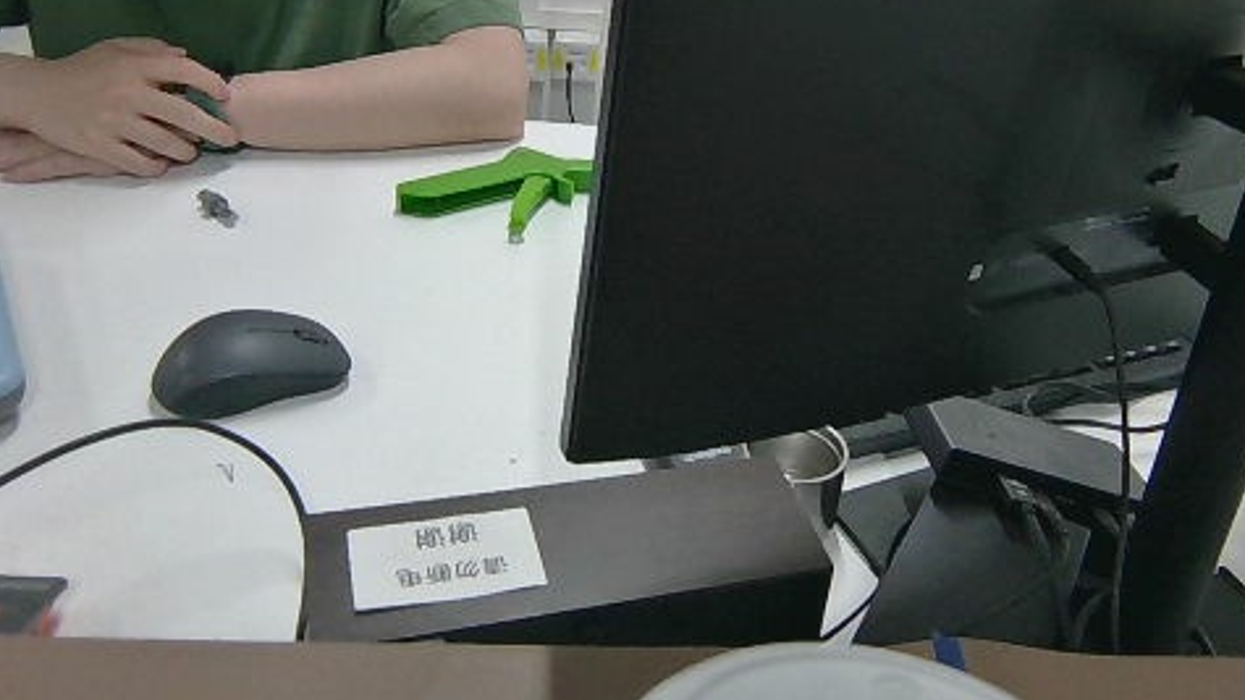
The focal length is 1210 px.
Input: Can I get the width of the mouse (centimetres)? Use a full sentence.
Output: The breadth of the mouse is about 5.8 centimeters.
